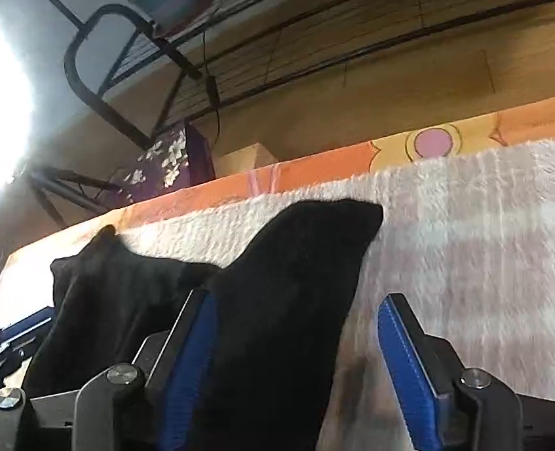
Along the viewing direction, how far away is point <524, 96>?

51.8 cm

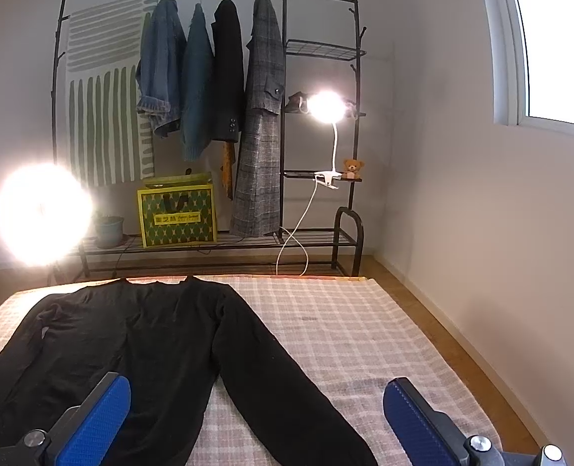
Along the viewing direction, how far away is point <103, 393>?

7.6 cm

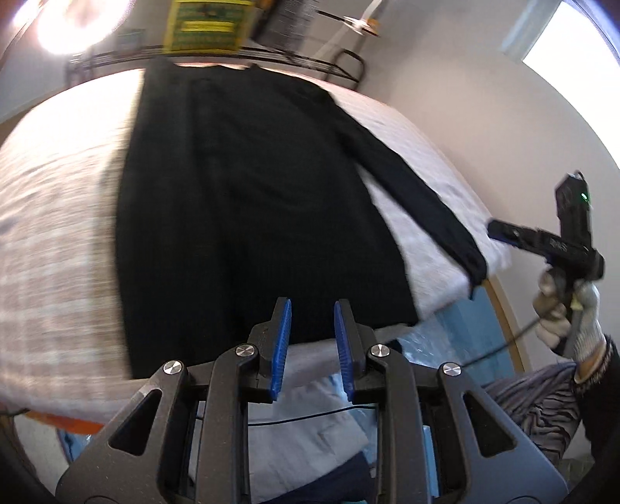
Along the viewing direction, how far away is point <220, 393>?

5.6 cm

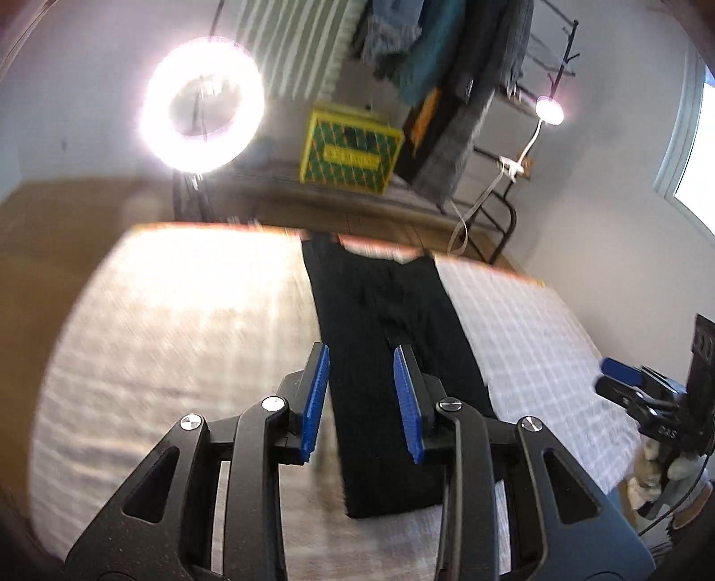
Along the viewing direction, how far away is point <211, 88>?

41.9 cm

